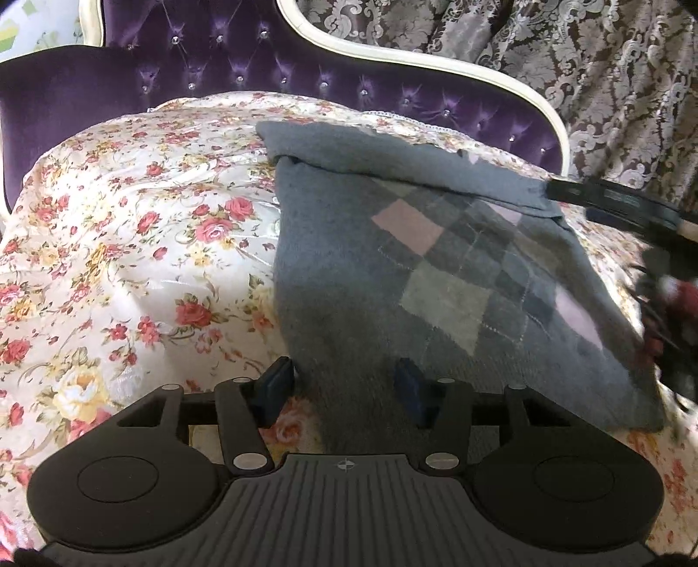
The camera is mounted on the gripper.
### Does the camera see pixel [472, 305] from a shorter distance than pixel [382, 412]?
no

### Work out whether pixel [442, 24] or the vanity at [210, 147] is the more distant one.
no vanity in view

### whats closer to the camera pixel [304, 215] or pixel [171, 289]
pixel [171, 289]

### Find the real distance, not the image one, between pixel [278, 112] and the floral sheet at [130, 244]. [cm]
roughly 42.8 centimeters

